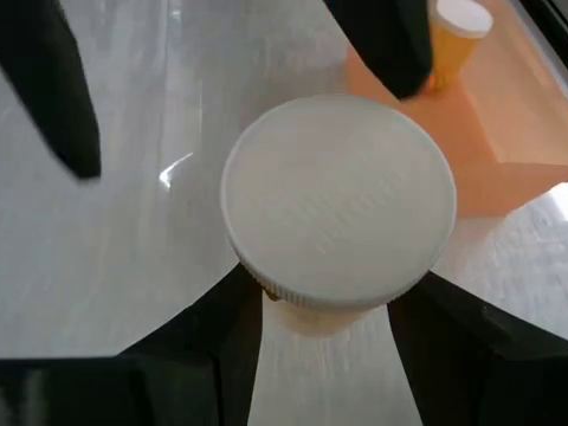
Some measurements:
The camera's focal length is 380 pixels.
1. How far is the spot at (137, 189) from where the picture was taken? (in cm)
Roughly 25 centimeters from the viewpoint.
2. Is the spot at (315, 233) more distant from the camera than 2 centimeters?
yes
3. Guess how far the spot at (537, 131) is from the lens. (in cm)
Roughly 26 centimeters from the viewpoint.
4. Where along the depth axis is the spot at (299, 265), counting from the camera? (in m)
Roughly 0.06 meters.
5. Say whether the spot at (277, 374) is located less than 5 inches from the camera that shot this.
no
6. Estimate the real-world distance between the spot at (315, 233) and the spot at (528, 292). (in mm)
About 243 millimeters.
